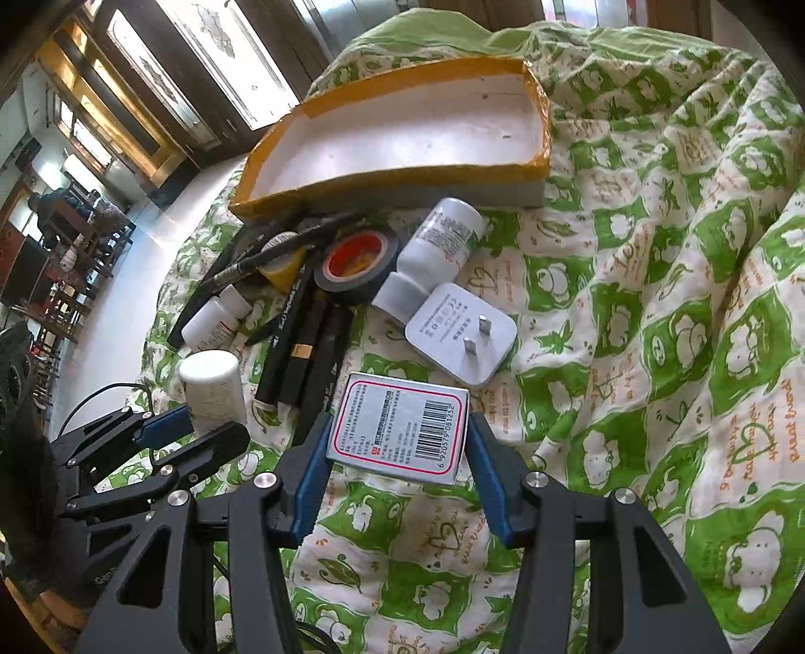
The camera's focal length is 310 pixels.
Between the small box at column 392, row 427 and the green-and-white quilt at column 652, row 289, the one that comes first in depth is the small box.
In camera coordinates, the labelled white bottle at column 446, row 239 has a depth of 16 centimetres.
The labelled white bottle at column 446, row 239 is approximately 3 centimetres in width.
